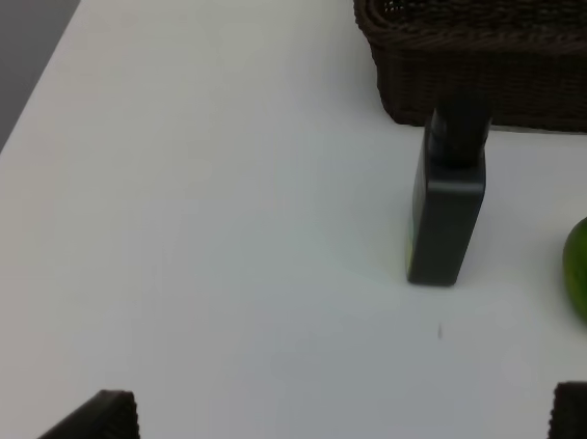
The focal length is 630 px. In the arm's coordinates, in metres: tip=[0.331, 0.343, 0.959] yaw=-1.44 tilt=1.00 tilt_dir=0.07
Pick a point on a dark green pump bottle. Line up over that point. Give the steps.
Dark green pump bottle: at (446, 213)
Where the gripper would land: below the picture
Offset right in the picture: about 0.082 m
Offset up in the picture: about 0.176 m
Picture right, in the arm's axes = (cos(yaw), sin(yaw)) = (cos(-1.44), sin(-1.44)) = (0.130, -0.991)
Picture up, in the arm's axes = (-sin(yaw), cos(yaw)) = (0.991, 0.130)
Move = offset right * picture right + offset up * picture up = 0.082 * (0.130, -0.991) + 0.176 * (0.991, 0.130) = (0.185, -0.058) m
Target = tip + move = (0.331, 0.343) + (0.185, -0.058) = (0.516, 0.285) m
Length of the move = sqrt(0.185^2 + (-0.058)^2) = 0.194 m
Lined up before moving (within 0.02 m)? 0.194 >= 0.02, so no
